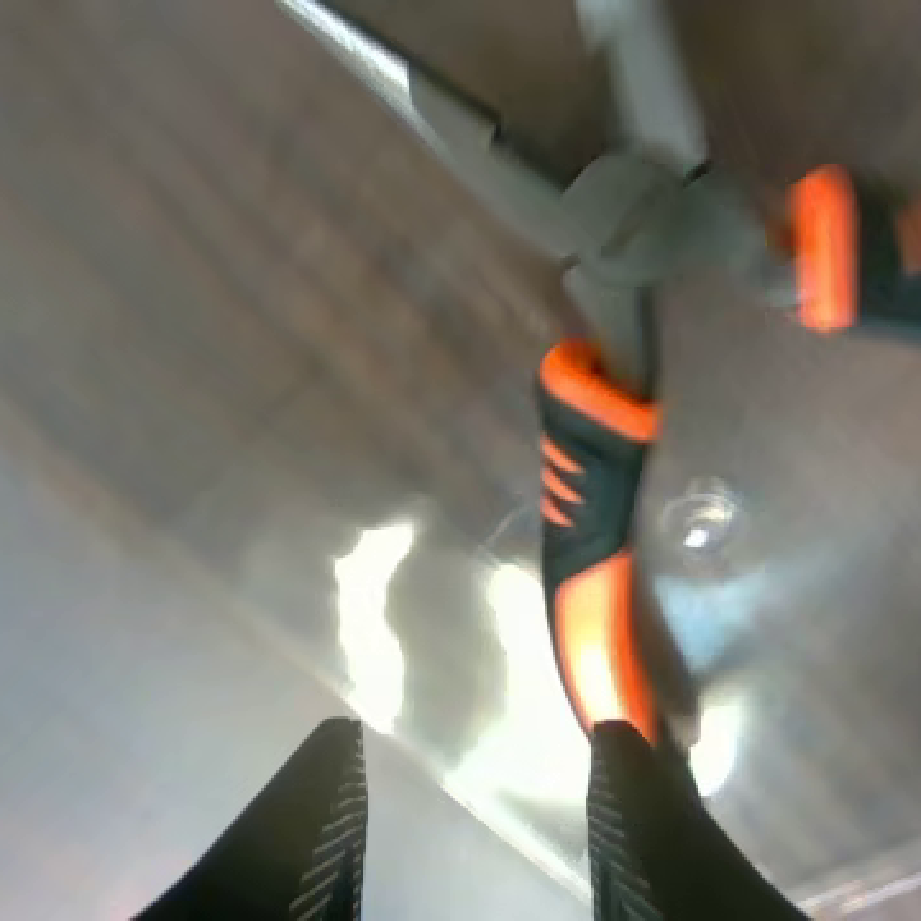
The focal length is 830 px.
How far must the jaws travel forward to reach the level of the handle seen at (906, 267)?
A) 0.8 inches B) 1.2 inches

B

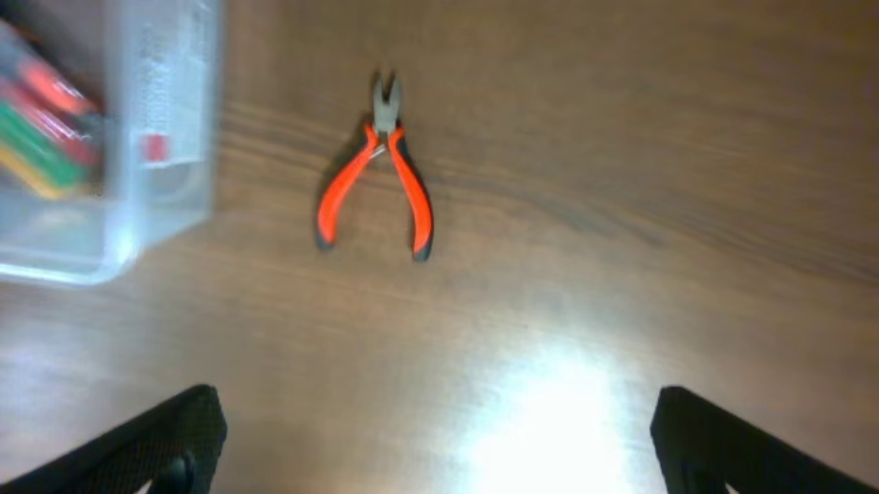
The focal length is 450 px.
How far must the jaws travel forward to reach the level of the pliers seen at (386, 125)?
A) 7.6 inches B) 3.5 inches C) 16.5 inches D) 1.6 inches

A

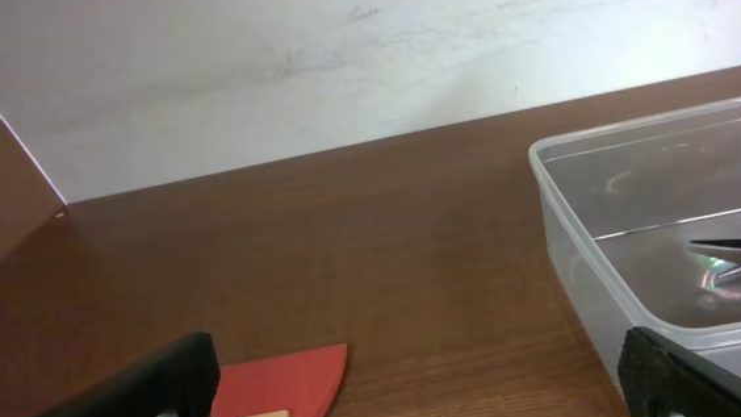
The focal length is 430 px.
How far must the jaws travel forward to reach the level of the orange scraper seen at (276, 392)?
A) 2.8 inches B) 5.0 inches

B

